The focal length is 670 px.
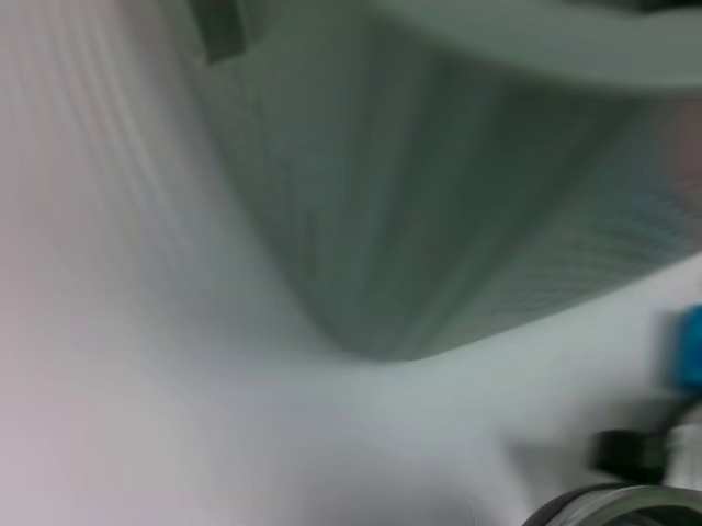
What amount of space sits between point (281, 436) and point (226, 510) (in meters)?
0.03

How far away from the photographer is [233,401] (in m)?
0.25

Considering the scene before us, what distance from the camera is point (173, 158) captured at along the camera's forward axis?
0.919 feet

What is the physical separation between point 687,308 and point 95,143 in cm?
25.4

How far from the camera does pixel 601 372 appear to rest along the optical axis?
26.5cm

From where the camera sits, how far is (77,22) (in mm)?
299

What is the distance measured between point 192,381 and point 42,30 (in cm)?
17.3

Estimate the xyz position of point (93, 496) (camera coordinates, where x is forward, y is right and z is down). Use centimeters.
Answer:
(23.1, -8.6, 7.9)

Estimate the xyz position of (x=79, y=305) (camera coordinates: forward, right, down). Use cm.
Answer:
(25.4, -10.0, 1.4)

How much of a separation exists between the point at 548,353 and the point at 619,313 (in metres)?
0.04

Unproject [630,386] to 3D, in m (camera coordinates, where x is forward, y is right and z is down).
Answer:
(0.264, 0.112, 0.047)

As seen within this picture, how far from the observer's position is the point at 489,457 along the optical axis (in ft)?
0.82

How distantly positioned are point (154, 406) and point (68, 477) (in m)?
0.04

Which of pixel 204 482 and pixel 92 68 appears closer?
pixel 204 482

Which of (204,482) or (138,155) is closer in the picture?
(204,482)

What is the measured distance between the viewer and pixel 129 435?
0.24m

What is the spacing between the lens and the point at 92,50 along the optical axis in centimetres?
29.5

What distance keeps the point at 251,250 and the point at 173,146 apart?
5.8 cm

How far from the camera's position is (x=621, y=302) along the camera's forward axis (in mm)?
276

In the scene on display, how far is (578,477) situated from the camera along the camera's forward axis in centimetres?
24.9
